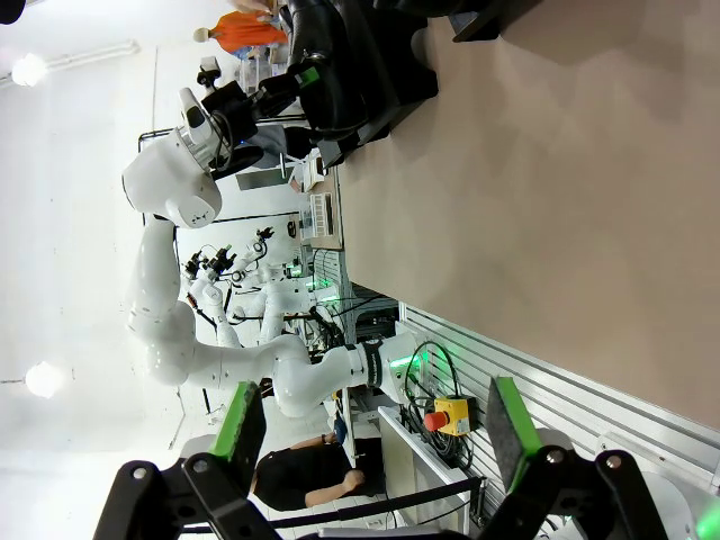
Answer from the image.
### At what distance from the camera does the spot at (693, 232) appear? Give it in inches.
8.0 in.

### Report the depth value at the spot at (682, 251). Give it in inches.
8.4 in.

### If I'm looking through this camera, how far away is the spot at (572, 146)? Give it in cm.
30.7 cm.

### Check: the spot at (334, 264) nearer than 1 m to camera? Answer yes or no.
No.

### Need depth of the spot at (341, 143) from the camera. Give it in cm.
89.8 cm.

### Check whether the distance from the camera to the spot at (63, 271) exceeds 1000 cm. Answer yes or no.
No.

